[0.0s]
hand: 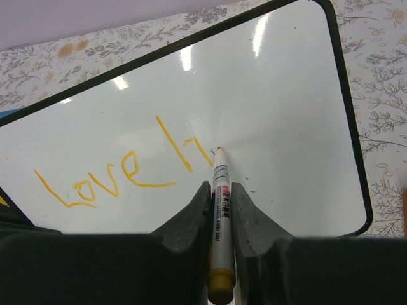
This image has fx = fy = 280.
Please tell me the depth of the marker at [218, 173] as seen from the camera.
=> 156 mm
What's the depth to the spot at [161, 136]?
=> 214 mm
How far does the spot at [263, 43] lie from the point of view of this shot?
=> 177 mm
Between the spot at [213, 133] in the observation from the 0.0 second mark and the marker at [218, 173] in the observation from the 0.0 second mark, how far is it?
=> 59 mm
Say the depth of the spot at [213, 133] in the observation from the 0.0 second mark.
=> 209 mm
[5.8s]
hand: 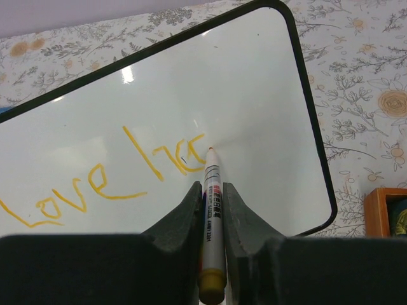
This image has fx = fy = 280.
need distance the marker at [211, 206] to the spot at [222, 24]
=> 120 mm
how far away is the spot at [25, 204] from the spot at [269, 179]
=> 200 mm
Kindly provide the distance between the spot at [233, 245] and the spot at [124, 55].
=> 460 mm
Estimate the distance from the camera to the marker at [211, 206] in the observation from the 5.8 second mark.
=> 121 mm
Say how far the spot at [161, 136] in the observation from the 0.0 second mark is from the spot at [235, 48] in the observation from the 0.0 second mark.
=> 85 mm
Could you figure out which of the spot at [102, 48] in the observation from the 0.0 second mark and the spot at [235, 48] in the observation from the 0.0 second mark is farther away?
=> the spot at [102, 48] in the observation from the 0.0 second mark
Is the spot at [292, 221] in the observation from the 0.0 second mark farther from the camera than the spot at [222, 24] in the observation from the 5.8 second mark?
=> yes
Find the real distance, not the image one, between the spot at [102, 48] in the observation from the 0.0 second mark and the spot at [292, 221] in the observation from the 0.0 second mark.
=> 496 mm
